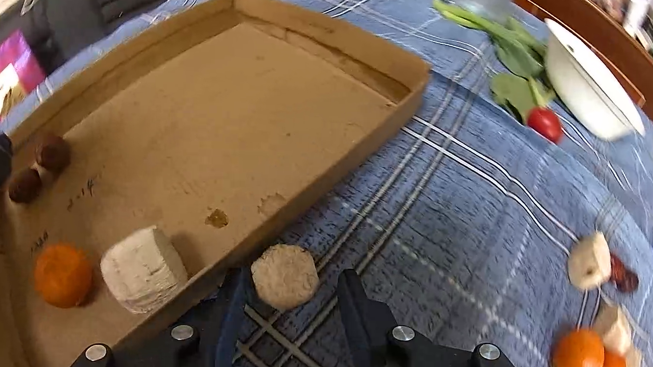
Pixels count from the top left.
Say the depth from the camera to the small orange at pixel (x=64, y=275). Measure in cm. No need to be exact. 11 cm
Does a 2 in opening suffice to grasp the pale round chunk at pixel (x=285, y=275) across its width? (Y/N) Y
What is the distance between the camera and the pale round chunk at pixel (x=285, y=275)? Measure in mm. 110 mm
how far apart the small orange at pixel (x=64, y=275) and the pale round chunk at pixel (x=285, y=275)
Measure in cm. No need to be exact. 11 cm
